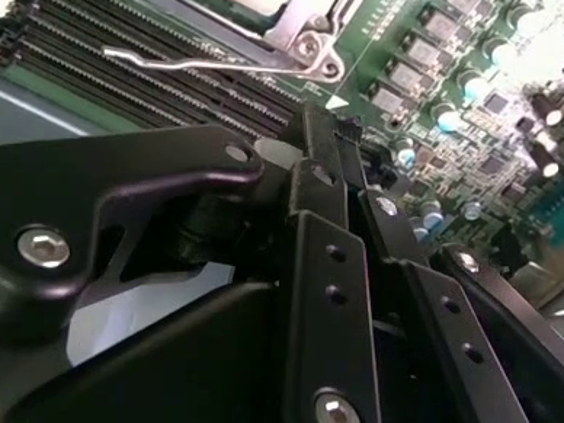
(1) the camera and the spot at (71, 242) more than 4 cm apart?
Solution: Yes
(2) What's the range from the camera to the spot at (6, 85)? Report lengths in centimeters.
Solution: 20.3
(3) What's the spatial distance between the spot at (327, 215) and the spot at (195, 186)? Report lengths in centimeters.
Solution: 2.5
